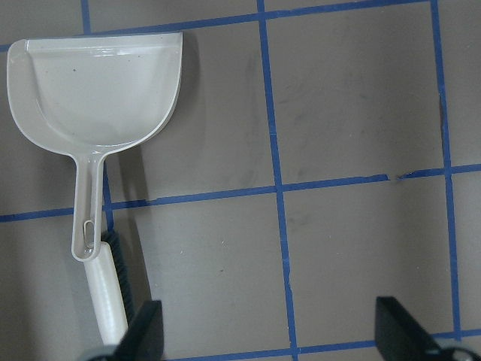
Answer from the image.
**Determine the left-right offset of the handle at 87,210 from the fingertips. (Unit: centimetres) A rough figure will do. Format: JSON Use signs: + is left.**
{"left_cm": 20}

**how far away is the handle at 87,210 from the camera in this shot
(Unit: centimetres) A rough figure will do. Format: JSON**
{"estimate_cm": 42}

